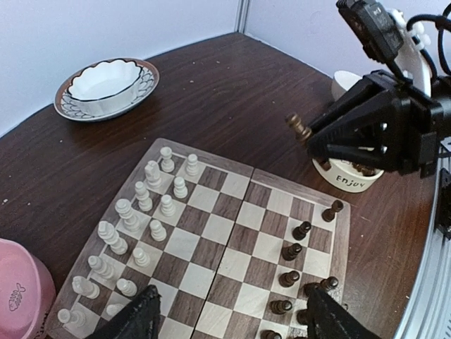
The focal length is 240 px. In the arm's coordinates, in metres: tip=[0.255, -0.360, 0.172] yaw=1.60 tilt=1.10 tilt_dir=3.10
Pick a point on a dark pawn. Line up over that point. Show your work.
Dark pawn: pixel (290, 252)
Going straight down, the gripper lands at: (214, 320)
Offset right in the image ≈ 0.073 m
Offset up in the image ≈ 0.067 m
Image right, in the arm's axes = (cos(yaw), sin(yaw)) = (cos(1.60), sin(1.60)) = (-0.029, 1.000)
Image up, in the arm's axes = (-sin(yaw), cos(yaw)) = (-1.000, -0.029)
Move = offset right × image right + offset up × image up = 0.073 × (-0.029, 1.000) + 0.067 × (-1.000, -0.029) = (-0.069, 0.071) m
Goal = tip + move = (0.255, -0.360) + (-0.069, 0.071) = (0.186, -0.289) m
Length of the move = √((-0.069)² + 0.071²) = 0.099 m
Lined up before moving (within 0.02 m)? 0.099 ≥ 0.02, so no
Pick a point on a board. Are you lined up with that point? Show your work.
Board: pixel (216, 266)
Going straight down, the gripper lands at: (214, 320)
Offset right in the image ≈ 0.000 m
Offset up in the image ≈ 0.055 m
Image right, in the arm's axes = (cos(yaw), sin(yaw)) = (cos(1.60), sin(1.60)) = (-0.029, 1.000)
Image up, in the arm's axes = (-sin(yaw), cos(yaw)) = (-1.000, -0.029)
Move = offset right × image right + offset up × image up = 0.000 × (-0.029, 1.000) + 0.055 × (-1.000, -0.029) = (-0.055, -0.002) m
Goal = tip + move = (0.255, -0.360) + (-0.055, -0.002) = (0.200, -0.362) m
Length of the move = √((-0.055)² + (-0.002)²) = 0.055 m
Lined up (within 0.02 m)? 0.055 ≥ 0.02, so no
